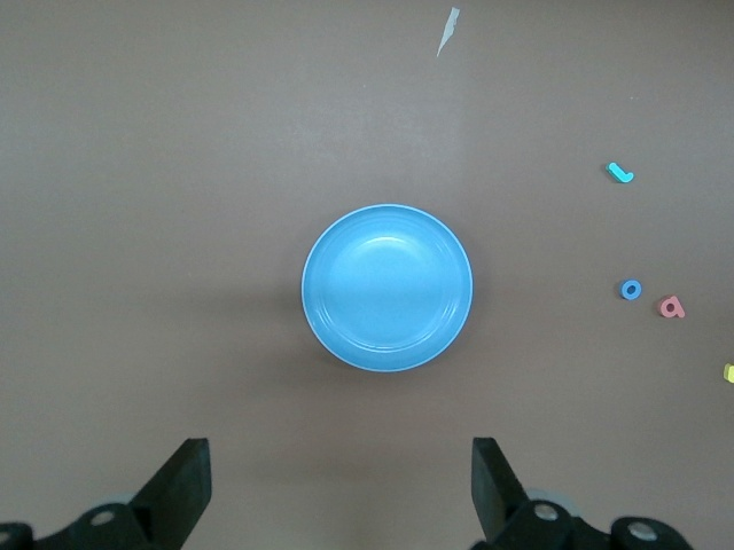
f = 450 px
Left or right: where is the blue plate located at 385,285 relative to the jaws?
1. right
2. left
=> 1.
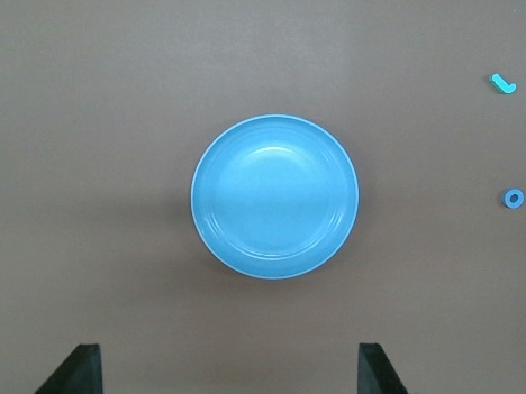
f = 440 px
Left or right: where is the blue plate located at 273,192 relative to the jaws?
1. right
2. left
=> 1.
